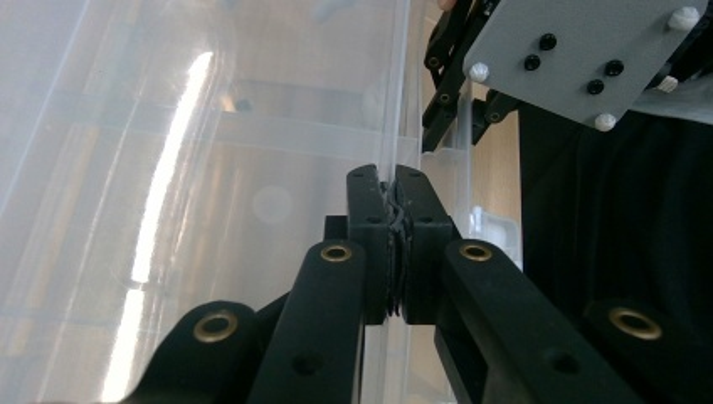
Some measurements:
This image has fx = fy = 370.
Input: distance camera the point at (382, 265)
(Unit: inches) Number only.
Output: 3.3
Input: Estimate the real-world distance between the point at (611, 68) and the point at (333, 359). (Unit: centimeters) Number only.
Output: 12.2
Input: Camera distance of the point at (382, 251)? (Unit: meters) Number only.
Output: 0.084
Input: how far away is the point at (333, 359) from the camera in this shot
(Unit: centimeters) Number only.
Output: 5.2
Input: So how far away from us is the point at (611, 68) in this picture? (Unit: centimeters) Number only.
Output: 11.3
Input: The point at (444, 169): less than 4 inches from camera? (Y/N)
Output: N.
